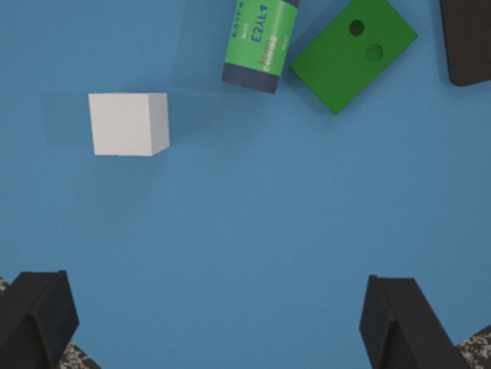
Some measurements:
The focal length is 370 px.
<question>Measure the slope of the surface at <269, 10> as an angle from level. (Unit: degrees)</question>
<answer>10°</answer>
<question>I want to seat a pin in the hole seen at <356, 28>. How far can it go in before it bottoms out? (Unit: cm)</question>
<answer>1 centimetre</answer>
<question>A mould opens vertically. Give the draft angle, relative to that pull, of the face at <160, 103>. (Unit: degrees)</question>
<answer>0°</answer>
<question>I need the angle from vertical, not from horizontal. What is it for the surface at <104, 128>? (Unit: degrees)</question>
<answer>90°</answer>
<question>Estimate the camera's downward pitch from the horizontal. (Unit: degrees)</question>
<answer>74°</answer>
